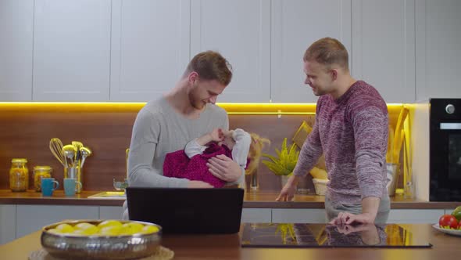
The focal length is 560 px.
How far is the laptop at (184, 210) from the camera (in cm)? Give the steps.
Edges: (127, 210), (242, 212)
Actual size ≈ 33.7 cm
Size in the image = √((242 − 127)² + (212 − 210)²) = 115 px
Distance from the camera = focal length × actual size / size in the image = 560 × 33.7 / 115 = 164.1 cm
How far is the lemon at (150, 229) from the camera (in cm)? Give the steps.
Edges: (141, 229), (160, 229)
Actual size ≈ 4.4 cm
Size in the image = 160 − 141 = 19 px
Distance from the camera = focal length × actual size / size in the image = 560 × 4.4 / 19 = 129.7 cm
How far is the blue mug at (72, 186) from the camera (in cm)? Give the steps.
Edges: (71, 178), (71, 196)
Actual size ≈ 10.9 cm
Size in the image = 196 − 178 = 18 px
Distance from the camera = focal length × actual size / size in the image = 560 × 10.9 / 18 = 339.1 cm
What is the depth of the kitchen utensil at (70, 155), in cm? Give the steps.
Edges: (65, 145), (71, 166)
Actual size ≈ 14.3 cm
Size in the image = √((71 − 65)² + (166 − 145)²) = 22 px
Distance from the camera = focal length × actual size / size in the image = 560 × 14.3 / 22 = 364.0 cm
